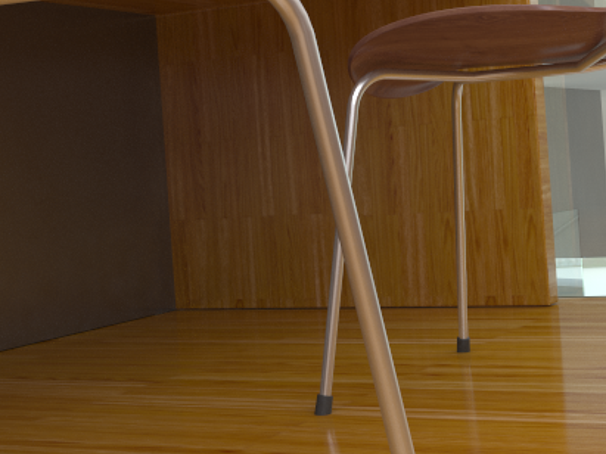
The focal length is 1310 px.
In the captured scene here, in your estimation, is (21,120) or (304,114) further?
(304,114)

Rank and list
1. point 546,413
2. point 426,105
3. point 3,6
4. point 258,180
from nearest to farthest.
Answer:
point 546,413, point 3,6, point 426,105, point 258,180

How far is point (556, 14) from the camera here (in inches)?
49.0

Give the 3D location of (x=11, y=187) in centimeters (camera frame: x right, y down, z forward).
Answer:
(-46, -6, 207)

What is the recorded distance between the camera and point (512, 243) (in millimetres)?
2157

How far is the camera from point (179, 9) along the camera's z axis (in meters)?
2.39

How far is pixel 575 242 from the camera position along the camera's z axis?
2.23 meters

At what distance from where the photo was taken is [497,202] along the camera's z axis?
2.16 meters

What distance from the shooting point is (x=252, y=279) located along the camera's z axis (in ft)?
7.85

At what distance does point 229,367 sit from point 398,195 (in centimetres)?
63

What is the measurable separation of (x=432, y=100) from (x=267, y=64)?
33 centimetres

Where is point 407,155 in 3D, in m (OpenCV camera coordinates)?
(0.18, -0.12, 2.23)

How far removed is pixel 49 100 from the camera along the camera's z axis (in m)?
2.16

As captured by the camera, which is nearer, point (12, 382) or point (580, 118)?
point (12, 382)

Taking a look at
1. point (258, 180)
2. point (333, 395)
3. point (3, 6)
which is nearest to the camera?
point (333, 395)

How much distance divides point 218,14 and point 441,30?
44.9 inches

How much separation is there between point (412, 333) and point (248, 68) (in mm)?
675

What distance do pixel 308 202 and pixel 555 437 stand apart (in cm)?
119

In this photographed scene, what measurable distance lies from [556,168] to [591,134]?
0.08m

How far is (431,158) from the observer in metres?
2.21

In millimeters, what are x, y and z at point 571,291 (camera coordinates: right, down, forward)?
(457, 109, 2238)

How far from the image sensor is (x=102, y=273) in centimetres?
227

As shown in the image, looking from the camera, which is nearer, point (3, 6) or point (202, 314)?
point (3, 6)
